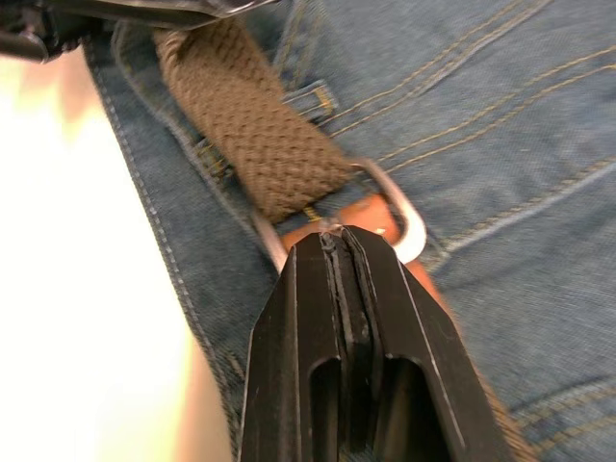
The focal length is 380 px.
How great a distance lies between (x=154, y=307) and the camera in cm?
12.3

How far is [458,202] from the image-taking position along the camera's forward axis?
125 mm

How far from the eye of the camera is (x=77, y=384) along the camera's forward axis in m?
0.12

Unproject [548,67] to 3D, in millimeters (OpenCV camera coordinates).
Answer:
(94, -63, 148)

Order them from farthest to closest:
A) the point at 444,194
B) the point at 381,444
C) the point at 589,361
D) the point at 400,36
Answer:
the point at 400,36
the point at 444,194
the point at 589,361
the point at 381,444

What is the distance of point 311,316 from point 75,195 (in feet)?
0.43

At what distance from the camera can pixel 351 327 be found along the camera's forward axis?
0.06 metres

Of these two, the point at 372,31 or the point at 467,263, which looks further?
the point at 372,31

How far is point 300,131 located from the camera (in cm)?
13.2

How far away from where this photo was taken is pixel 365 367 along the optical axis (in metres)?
0.06

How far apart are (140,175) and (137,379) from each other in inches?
2.93

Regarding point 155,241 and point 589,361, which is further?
point 155,241

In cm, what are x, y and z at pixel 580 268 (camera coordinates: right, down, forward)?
(8.2, 1.2, 11.3)

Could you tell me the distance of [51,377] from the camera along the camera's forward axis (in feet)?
0.40

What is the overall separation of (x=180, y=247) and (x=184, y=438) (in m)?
0.06

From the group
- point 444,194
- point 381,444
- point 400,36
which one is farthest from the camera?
point 400,36

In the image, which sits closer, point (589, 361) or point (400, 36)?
point (589, 361)

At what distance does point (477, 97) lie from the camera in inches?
5.74

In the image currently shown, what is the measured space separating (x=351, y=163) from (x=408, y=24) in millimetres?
82

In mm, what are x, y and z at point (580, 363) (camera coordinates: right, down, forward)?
(72, 36, 100)

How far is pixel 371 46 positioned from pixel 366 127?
0.145ft

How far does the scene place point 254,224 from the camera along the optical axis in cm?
12.4

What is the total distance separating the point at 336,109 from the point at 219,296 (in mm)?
83
